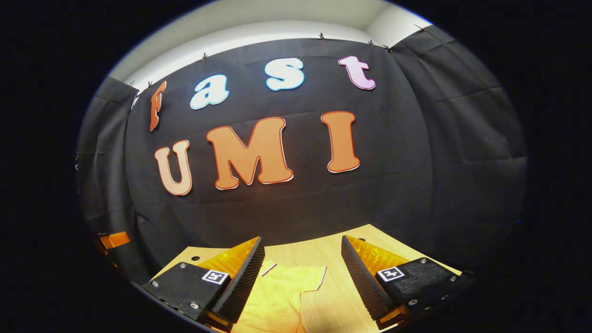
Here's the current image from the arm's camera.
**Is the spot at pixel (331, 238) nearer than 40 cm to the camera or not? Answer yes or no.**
no

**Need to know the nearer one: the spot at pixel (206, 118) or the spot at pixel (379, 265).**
the spot at pixel (379, 265)

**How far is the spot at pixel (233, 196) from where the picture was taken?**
63.6 cm

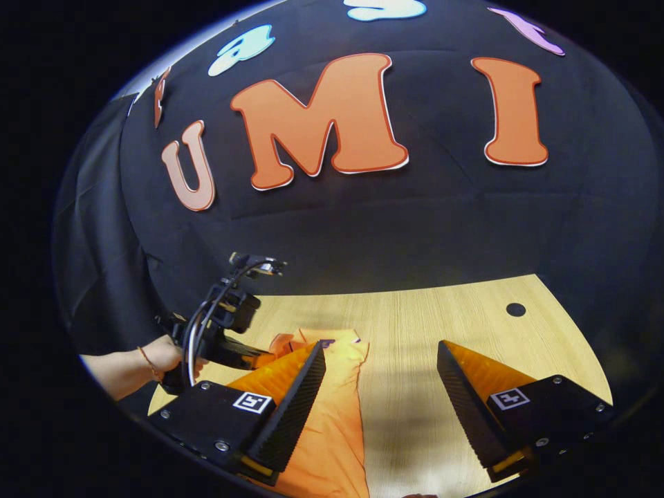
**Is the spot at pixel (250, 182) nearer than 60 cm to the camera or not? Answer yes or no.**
yes

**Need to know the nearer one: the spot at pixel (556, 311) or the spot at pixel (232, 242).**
the spot at pixel (556, 311)

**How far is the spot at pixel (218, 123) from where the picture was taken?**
40.6 cm

